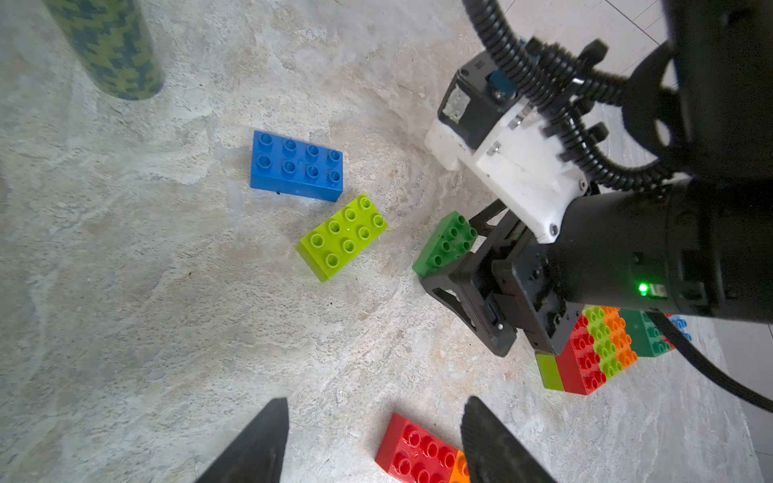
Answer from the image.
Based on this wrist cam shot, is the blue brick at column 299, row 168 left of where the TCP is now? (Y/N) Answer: Y
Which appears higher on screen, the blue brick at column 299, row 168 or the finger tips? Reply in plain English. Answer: The blue brick at column 299, row 168 is higher in the picture.
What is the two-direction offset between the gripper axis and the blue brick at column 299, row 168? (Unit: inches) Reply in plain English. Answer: The sideways and vertical offset from the gripper's axis to the blue brick at column 299, row 168 is 2.1 inches left and 2.1 inches up.
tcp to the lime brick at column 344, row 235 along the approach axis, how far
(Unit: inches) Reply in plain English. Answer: The forward offset of the lime brick at column 344, row 235 from the gripper's fingertips along the approach axis is 4.4 inches.
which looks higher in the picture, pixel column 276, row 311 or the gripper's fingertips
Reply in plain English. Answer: In the picture, pixel column 276, row 311 appears higher than the gripper's fingertips.
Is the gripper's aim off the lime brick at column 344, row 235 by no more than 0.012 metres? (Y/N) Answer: N
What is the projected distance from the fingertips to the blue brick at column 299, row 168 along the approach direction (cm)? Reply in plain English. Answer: The blue brick at column 299, row 168 lies ahead of the gripper tips, along the gripper axis, by 13.0 centimetres.
